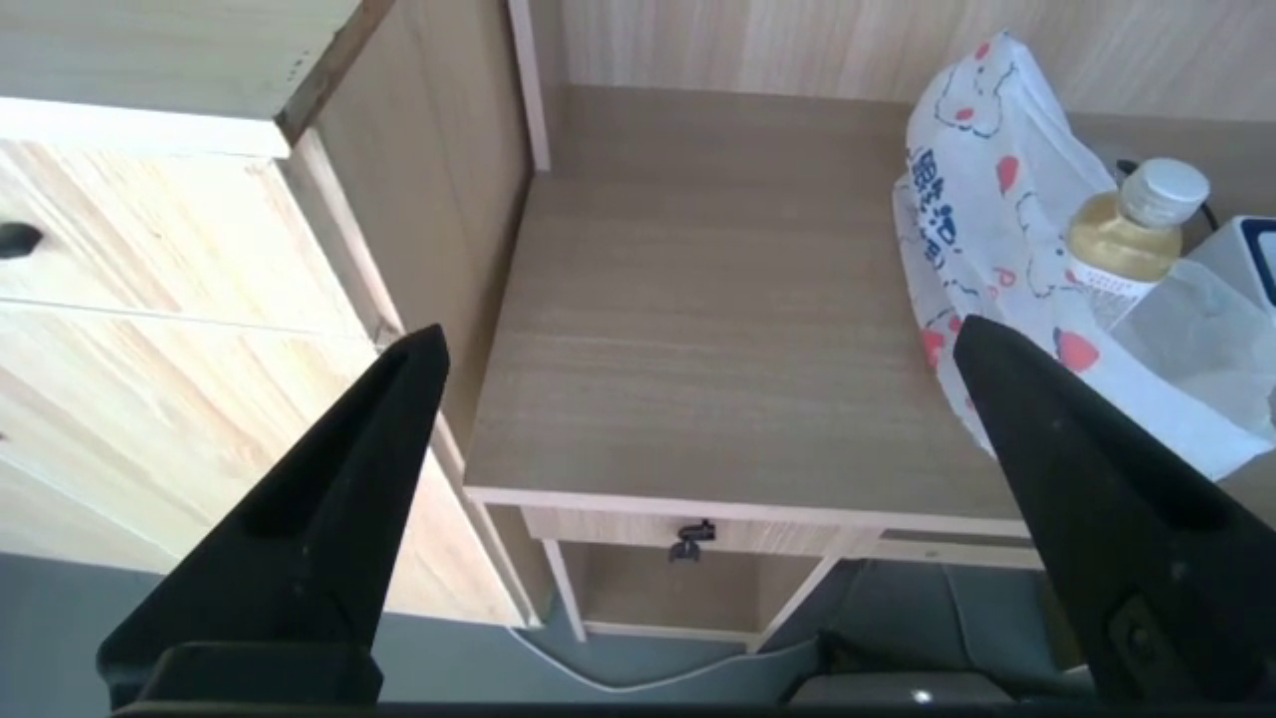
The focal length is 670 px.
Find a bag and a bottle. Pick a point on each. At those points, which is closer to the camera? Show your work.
Bag: pixel (1003, 176), depth ≈ 44.4 cm
Bottle: pixel (1127, 222), depth ≈ 39.1 cm
Comparison: 39.1 < 44.4
Answer: bottle
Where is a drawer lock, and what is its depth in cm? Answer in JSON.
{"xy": [684, 551], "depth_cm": 49.5}
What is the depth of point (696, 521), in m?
0.480
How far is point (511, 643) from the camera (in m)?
1.040
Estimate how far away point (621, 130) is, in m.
0.661
